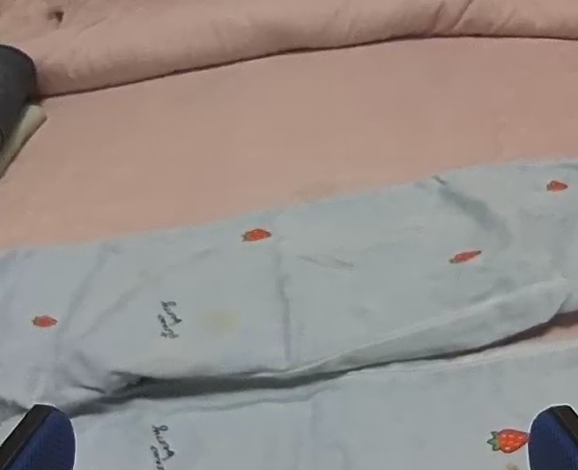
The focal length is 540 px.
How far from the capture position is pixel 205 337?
11.90 inches

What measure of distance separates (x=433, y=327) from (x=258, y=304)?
0.337 feet

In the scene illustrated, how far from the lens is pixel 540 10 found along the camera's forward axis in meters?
0.604

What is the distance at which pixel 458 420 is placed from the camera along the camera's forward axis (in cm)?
26.6

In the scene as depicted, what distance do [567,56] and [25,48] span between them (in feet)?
2.349

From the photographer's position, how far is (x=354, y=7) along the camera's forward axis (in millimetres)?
636

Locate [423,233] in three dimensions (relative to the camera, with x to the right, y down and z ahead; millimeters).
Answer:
(91, -1, 361)

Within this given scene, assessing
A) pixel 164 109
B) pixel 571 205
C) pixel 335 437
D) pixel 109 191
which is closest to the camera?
pixel 335 437

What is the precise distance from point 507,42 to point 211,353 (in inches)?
21.55

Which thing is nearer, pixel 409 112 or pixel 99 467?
pixel 99 467

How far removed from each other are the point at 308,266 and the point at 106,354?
13.7 centimetres

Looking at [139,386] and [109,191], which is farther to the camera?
[109,191]

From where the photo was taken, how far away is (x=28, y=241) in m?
0.458

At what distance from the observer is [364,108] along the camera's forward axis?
53.9cm

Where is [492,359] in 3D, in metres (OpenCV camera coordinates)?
(0.116, 0.070, 0.289)

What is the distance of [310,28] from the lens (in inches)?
25.43

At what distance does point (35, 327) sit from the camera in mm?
354

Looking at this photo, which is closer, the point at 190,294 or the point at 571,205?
the point at 190,294

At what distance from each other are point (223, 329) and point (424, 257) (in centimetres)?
13.3

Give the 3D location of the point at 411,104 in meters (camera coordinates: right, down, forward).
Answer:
(0.123, -0.132, 0.531)

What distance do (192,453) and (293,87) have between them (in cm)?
43.4

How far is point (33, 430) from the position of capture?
0.313 ft

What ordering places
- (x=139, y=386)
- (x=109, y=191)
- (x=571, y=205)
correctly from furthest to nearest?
(x=109, y=191)
(x=571, y=205)
(x=139, y=386)
